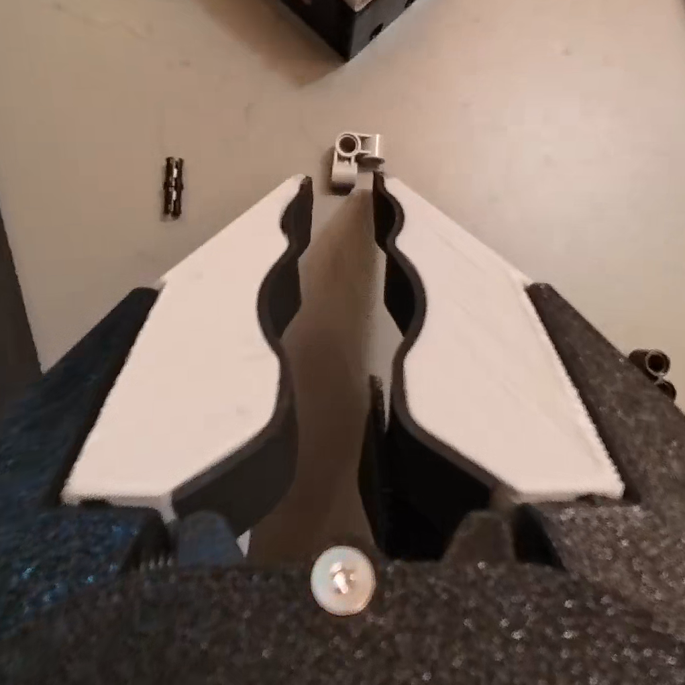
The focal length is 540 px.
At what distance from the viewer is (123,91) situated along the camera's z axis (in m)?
0.15

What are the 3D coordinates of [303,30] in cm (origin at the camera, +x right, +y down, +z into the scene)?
(-1.2, -9.7, 15.0)

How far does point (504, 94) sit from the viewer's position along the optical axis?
0.16 m

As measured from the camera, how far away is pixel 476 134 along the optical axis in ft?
0.51

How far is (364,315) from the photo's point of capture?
0.15 meters

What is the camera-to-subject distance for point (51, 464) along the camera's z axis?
0.07 meters

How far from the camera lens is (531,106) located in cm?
15.7

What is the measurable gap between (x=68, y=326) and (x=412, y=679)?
130 millimetres

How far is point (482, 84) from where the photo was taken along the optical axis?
15.5cm

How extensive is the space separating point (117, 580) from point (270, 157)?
0.12m

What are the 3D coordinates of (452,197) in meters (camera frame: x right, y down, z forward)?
(0.033, -0.045, 0.156)

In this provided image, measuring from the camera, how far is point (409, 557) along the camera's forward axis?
156mm

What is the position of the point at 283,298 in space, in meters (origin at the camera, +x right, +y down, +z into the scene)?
(-0.011, -0.010, 0.102)

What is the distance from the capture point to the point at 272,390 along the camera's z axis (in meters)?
0.08
